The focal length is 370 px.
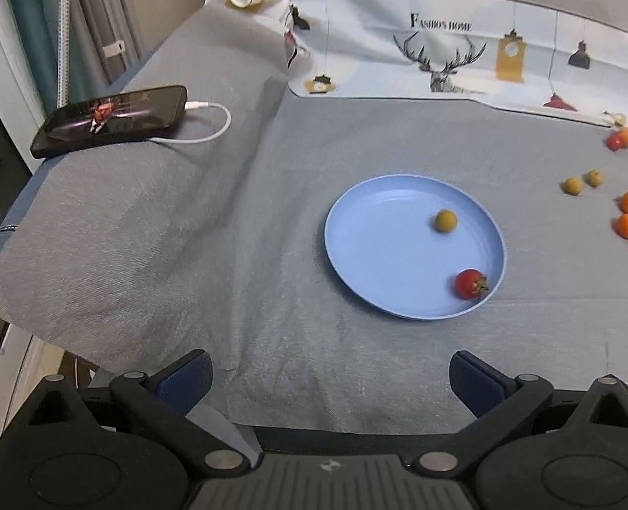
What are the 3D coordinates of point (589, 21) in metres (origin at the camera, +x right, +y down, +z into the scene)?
(0.549, -0.484, 0.465)

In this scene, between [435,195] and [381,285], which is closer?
[381,285]

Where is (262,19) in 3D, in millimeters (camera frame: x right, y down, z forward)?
(-87, -381, 499)

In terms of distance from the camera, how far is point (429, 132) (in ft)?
1.705

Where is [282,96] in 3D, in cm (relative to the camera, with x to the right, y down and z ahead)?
(-5.1, -24.4, 52.5)

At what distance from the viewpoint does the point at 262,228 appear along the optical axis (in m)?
0.412

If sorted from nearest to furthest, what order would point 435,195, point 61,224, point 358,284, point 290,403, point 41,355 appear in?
point 61,224 → point 290,403 → point 358,284 → point 435,195 → point 41,355

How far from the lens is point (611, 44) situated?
475 millimetres

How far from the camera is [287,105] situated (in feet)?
1.865

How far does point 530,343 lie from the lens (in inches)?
12.23

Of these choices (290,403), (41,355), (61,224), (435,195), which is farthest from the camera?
(41,355)

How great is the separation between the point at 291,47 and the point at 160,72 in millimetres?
219

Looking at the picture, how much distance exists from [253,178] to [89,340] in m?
0.302

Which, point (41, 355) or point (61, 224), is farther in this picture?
point (41, 355)

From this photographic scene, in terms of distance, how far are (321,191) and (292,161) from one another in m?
0.072

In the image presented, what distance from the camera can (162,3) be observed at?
29.47 inches

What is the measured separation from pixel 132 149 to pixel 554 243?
18.51 inches

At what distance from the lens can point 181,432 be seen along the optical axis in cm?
6.8

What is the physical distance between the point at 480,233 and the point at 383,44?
1.476 feet

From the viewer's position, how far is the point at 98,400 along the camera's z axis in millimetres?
83

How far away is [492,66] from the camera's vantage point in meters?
0.603

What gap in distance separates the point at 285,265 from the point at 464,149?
32.2 cm
